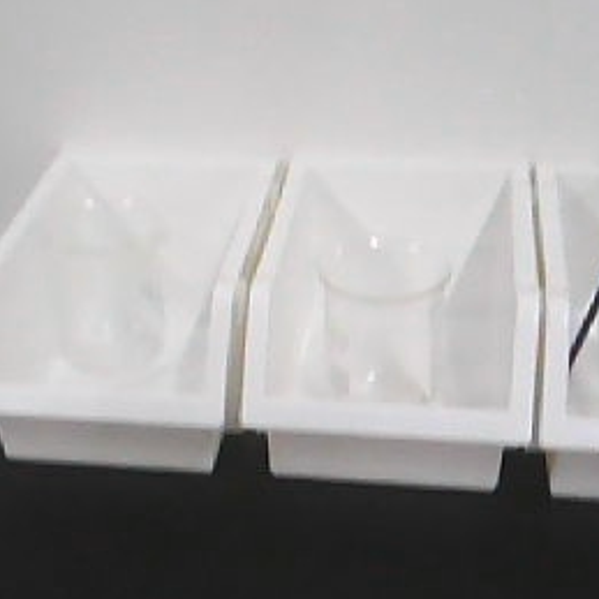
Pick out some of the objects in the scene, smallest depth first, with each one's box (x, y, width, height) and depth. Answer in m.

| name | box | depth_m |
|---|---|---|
| white plastic bin | [243, 155, 296, 335] | 0.665 |
| clear plastic cup | [319, 236, 132, 166] | 0.707 |
| clear plastic cup | [49, 192, 118, 187] | 0.778 |

